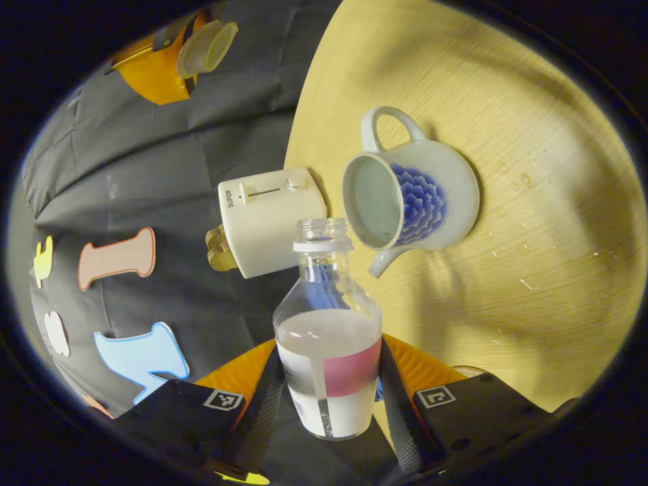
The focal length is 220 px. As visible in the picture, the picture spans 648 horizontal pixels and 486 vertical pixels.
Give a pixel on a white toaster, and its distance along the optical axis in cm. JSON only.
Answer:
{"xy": [270, 219], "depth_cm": 29.3}

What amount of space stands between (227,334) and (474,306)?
44.9 cm

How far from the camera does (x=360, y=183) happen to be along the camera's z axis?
0.13 m

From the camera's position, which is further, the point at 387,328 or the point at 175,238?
the point at 175,238

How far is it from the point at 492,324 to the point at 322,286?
0.458ft

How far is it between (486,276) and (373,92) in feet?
0.71

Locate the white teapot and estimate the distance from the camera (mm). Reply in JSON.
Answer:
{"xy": [426, 196], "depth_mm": 101}

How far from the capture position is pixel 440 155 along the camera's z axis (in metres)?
0.11

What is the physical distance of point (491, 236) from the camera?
11.4 centimetres

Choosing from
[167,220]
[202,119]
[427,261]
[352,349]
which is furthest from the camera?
[167,220]

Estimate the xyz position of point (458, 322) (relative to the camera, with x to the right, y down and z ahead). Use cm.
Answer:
(11.8, 7.9, 15.0)

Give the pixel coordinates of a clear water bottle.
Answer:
(328, 317)

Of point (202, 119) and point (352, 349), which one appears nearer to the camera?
point (352, 349)

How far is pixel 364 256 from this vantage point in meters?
0.27

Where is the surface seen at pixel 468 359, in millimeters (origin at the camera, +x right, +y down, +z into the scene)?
(134, 121, 136)

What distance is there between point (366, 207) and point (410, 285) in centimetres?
12.1

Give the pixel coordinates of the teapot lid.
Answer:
(206,46)

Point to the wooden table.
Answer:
[534,304]

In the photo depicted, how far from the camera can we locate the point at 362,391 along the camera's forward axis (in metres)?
0.09

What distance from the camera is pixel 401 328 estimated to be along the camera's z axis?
228 mm

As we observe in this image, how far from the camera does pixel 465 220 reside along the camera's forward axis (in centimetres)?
11.4

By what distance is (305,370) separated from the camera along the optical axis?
91 mm
